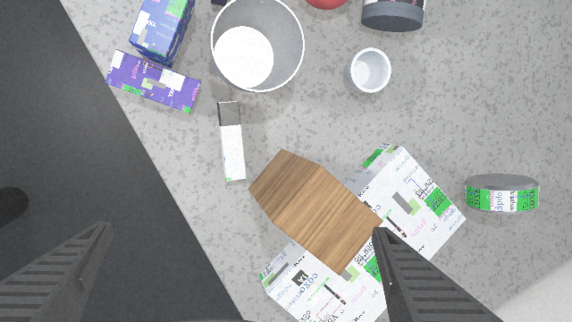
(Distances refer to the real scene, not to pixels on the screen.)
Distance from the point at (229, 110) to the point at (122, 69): 113 millimeters
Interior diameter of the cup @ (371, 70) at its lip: 43 millimeters
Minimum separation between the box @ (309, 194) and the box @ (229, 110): 15 millimeters
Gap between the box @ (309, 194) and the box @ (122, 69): 108 millimeters
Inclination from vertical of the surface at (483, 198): 23°
